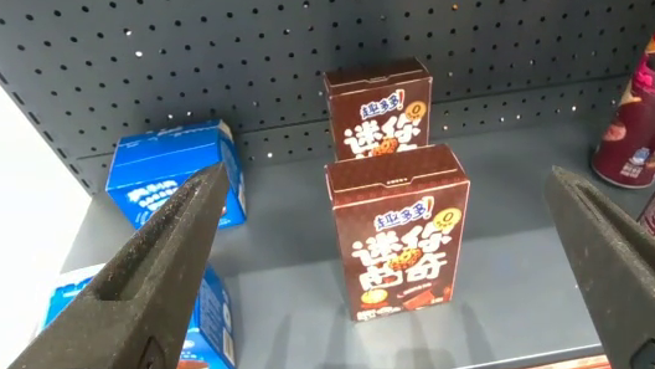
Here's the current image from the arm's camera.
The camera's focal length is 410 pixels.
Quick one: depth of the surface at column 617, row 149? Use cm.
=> 40.9 cm or so.
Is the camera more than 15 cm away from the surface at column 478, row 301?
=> yes
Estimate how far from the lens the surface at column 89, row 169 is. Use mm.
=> 527 mm.
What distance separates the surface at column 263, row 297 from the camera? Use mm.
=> I'd say 386 mm.
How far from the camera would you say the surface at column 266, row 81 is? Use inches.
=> 18.5 in, roughly.
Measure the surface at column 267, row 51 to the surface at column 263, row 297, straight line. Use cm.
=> Somewhere around 25.9 cm.
